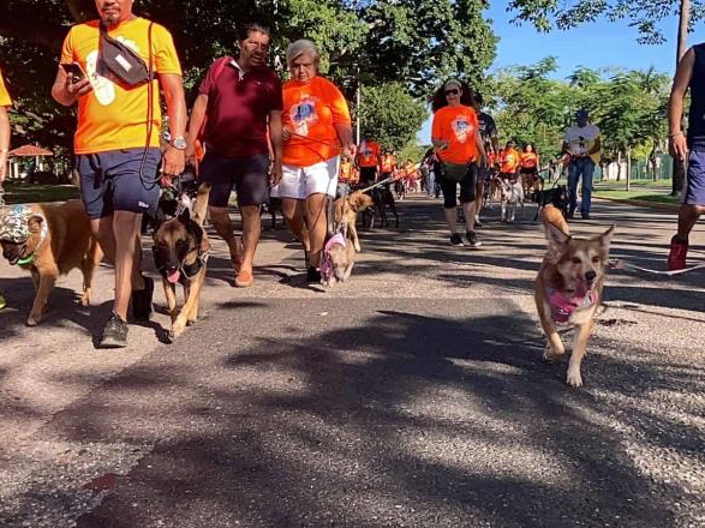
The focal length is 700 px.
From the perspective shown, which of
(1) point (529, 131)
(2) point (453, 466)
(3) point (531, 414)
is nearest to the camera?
(2) point (453, 466)

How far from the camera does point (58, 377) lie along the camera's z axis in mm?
3583

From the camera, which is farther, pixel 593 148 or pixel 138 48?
pixel 593 148

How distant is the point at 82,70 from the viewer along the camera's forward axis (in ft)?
13.7

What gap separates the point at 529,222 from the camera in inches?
562

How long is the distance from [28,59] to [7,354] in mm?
21280

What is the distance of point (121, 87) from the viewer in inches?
166

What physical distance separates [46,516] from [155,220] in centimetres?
331

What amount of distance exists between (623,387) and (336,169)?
3.78m

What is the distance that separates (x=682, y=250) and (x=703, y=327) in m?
2.15

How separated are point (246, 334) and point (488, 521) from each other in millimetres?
2658

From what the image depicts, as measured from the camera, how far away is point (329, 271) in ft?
20.6

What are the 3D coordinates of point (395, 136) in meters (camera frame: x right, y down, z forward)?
(4.84, -14.38, 78.83)

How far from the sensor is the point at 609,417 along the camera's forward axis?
10.0 feet

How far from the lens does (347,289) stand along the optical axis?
6252mm

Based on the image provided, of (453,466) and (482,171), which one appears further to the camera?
(482,171)

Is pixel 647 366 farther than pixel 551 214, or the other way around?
pixel 551 214

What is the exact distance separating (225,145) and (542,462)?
4295 millimetres

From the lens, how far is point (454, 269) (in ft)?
24.1

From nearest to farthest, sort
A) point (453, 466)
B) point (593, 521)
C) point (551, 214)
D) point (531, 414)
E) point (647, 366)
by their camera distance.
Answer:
point (593, 521) → point (453, 466) → point (531, 414) → point (647, 366) → point (551, 214)

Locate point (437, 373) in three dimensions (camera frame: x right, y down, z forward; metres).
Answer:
(0.44, 0.57, 3.66)

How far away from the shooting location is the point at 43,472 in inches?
95.7

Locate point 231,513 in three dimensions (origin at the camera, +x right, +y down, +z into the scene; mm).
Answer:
(-375, 770, 2149)
